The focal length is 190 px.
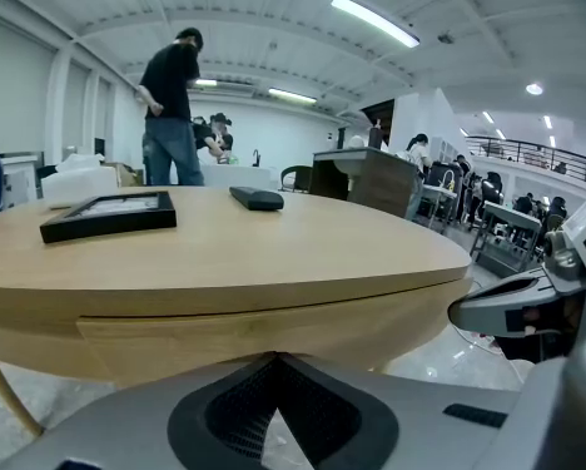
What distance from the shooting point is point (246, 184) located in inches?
80.04

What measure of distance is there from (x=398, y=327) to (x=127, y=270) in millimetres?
209

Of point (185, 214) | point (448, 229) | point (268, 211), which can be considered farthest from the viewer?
point (448, 229)

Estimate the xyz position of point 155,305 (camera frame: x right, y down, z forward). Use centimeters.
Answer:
(-6.0, 3.0, 6.7)

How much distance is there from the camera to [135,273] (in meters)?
0.073

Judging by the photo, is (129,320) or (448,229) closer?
(129,320)

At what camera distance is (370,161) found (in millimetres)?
1116

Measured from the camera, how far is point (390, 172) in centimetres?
118.4

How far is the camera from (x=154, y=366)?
7.4cm

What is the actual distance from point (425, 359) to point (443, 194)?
284.2 centimetres

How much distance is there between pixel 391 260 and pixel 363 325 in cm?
5.7

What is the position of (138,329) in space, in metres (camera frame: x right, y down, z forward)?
(-0.074, 0.044, 0.066)

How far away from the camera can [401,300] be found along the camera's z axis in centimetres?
13.6

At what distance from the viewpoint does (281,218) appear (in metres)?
0.221

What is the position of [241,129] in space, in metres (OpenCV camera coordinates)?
(-1.437, -3.079, 5.074)

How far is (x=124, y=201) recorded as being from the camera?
7.41 inches

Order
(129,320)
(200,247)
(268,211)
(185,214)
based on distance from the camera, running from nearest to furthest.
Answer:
(129,320) < (200,247) < (185,214) < (268,211)

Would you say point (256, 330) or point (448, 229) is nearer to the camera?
point (256, 330)

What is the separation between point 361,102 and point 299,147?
7.054 ft

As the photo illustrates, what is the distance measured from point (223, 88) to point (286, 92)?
167.8cm

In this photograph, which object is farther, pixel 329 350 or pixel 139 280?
pixel 329 350

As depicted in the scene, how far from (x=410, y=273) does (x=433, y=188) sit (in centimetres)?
319.4

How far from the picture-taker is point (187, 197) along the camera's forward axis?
0.297 m
